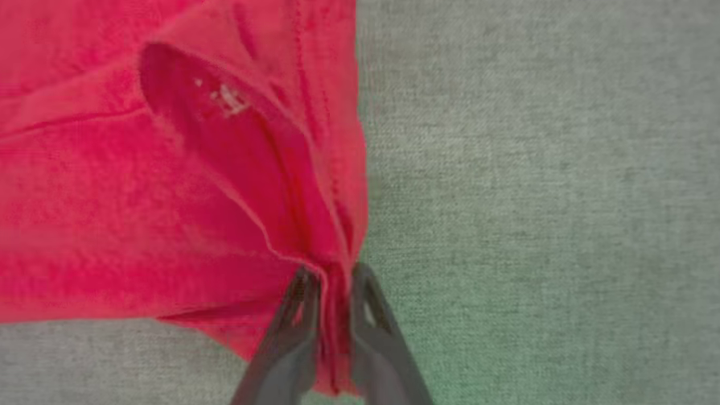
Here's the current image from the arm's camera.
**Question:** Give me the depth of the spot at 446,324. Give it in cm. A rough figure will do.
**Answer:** 11cm.

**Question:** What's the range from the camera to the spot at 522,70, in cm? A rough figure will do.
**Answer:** 11cm.

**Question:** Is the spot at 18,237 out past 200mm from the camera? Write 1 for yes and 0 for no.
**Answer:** 0

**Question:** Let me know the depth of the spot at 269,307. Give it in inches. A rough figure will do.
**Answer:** 4in.

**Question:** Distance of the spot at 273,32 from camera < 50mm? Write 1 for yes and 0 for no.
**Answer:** 0

